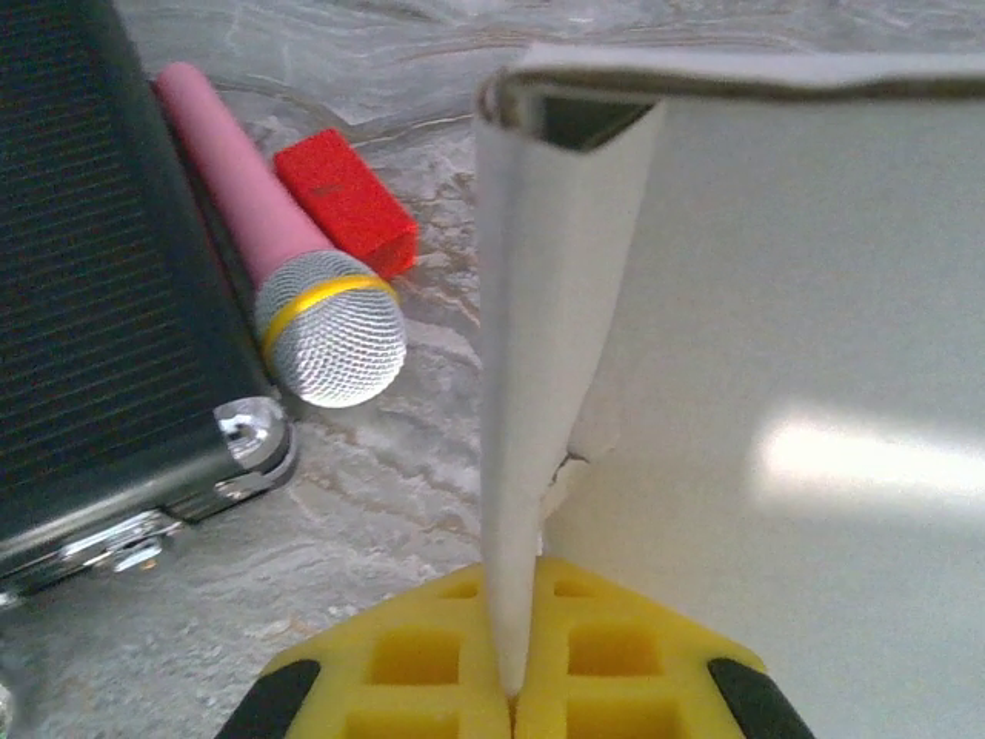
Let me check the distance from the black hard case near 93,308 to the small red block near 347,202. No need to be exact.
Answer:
10 cm
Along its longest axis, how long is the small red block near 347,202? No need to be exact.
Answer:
7 cm
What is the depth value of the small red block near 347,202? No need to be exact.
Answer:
24 cm
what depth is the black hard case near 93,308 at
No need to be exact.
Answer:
17 cm
